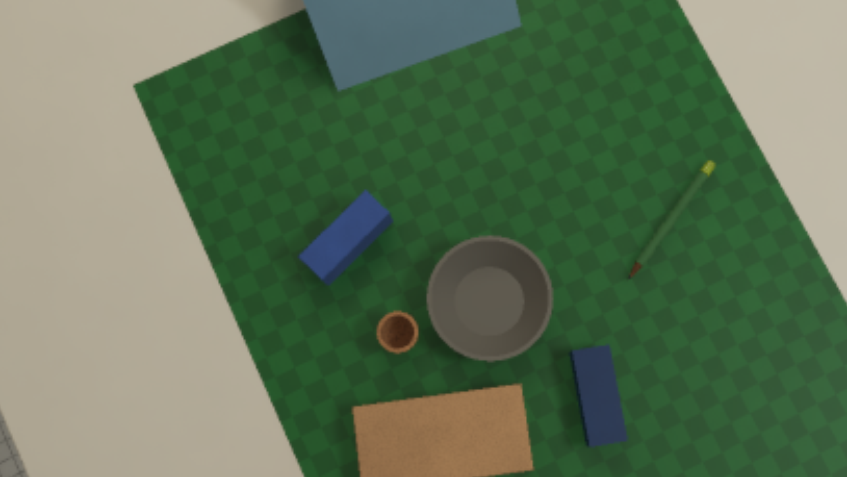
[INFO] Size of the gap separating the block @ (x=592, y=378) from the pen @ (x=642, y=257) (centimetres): 5.4 centimetres
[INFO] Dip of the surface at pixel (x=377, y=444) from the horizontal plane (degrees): 0 deg
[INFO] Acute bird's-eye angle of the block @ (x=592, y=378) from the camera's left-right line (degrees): 81 deg
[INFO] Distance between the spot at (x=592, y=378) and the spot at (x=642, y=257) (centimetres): 10.3 centimetres
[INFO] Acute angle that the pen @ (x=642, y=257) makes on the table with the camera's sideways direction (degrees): 53 deg
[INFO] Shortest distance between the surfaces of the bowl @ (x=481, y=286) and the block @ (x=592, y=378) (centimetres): 2.7 centimetres
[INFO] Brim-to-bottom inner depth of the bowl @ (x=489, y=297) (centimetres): 2.0 centimetres
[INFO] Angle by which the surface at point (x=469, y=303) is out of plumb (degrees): 90 deg
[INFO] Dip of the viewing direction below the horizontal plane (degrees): 78 deg
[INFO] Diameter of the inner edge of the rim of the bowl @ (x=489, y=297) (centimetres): 8.7 centimetres
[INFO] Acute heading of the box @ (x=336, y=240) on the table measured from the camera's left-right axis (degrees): 46 deg
